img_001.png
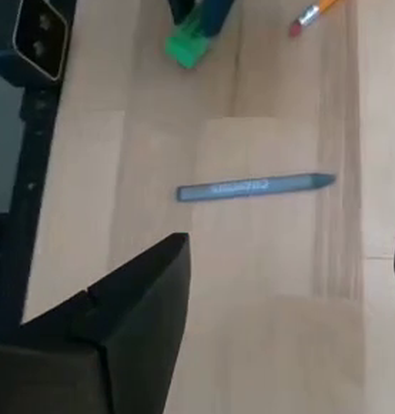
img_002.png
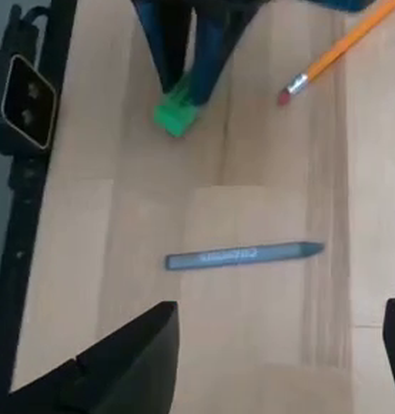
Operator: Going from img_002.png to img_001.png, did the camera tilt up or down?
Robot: down
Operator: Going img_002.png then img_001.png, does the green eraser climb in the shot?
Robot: yes
